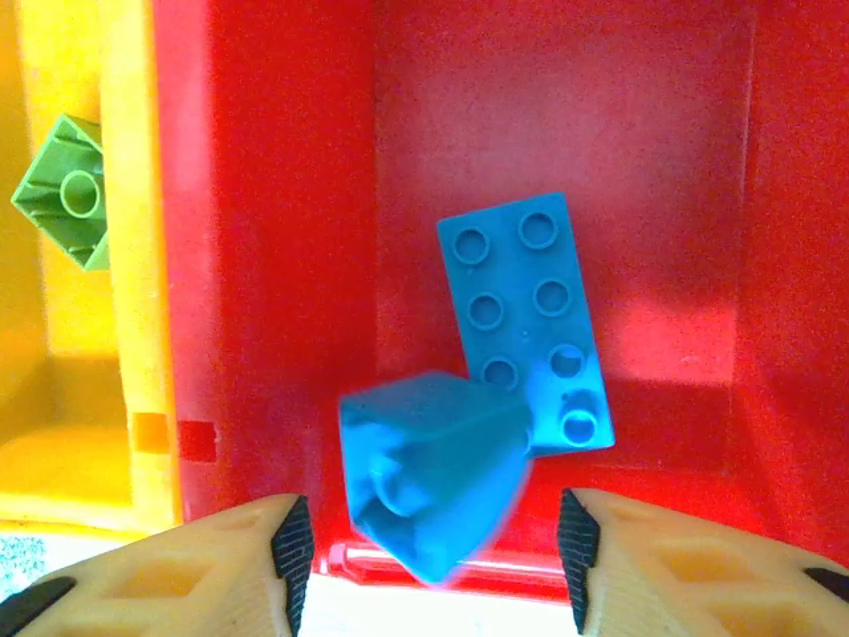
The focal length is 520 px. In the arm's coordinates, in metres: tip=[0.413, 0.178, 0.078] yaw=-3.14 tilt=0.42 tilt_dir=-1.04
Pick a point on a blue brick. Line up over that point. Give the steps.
Blue brick: pixel (425, 485)
Where the gripper would land: (435, 513)
Offset right in the picture ≈ -0.002 m
Offset up in the picture ≈ 0.005 m
Picture right, in the arm's axes = (cos(yaw), sin(yaw)) = (cos(-3.14), sin(-3.14)) = (-1.000, -0.002)
Picture up, in the arm's axes = (-sin(yaw), cos(yaw)) = (0.002, -1.000)
Move = offset right · picture right + offset up · picture up = -0.002 · (-1.000, -0.002) + 0.005 · (0.002, -1.000) = (0.002, -0.005) m
Target = tip + move = (0.413, 0.178) + (0.002, -0.005) = (0.415, 0.173) m
Length of the move = √(0.002² + (-0.005)²) = 0.005 m
Lined up before the move (within 0.02 m)? 0.005 < 0.02, so yes
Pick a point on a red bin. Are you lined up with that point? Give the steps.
Red bin: pixel (663, 159)
Where the gripper would land: (435, 513)
Offset right in the picture ≈ 0.049 m
Offset up in the picture ≈ 0.072 m
Picture right, in the arm's axes = (cos(yaw), sin(yaw)) = (cos(-3.14), sin(-3.14)) = (-1.000, -0.002)
Picture up, in the arm's axes = (-sin(yaw), cos(yaw)) = (0.002, -1.000)
Move = offset right · picture right + offset up · picture up = 0.049 · (-1.000, -0.002) + 0.072 · (0.002, -1.000) = (-0.049, -0.072) m
Target = tip + move = (0.413, 0.178) + (-0.049, -0.072) = (0.364, 0.106) m
Length of the move = √((-0.049)² + (-0.072)²) = 0.087 m
Lined up (within 0.02 m)? 0.087 ≥ 0.02, so no
